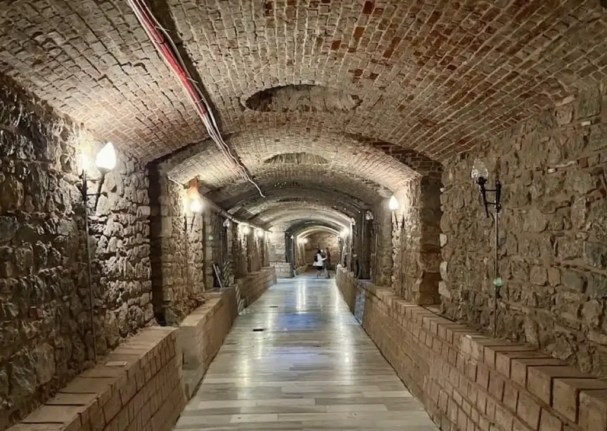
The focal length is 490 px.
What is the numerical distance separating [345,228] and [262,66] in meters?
14.3

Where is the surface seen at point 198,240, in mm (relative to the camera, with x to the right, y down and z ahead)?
(-1541, 373, 7203)

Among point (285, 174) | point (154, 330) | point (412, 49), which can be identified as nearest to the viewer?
point (412, 49)

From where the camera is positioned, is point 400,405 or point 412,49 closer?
point 412,49

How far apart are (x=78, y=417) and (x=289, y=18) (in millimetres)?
2204

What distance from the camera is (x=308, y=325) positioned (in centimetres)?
940

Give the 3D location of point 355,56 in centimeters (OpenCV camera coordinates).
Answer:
(31, -95, 294)

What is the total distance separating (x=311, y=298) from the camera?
14.0 metres

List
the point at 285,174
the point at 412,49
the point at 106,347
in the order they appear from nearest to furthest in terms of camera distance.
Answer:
the point at 412,49
the point at 106,347
the point at 285,174

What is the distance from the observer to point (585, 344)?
102 inches

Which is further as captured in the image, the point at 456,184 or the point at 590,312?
the point at 456,184

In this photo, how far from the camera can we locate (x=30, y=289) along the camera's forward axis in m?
2.46

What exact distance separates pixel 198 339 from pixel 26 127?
357 centimetres

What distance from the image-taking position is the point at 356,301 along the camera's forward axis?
1022cm

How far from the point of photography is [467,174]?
174 inches

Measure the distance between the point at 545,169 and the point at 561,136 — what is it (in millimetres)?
264

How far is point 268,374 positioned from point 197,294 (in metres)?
1.63

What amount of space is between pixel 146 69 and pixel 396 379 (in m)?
4.50

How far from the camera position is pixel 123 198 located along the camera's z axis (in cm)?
409

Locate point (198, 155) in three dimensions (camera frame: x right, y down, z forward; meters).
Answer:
(-1.10, -0.63, 5.16)

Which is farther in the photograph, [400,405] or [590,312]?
[400,405]

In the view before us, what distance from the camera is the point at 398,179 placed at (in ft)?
21.3

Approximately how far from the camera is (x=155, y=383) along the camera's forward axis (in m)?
3.78
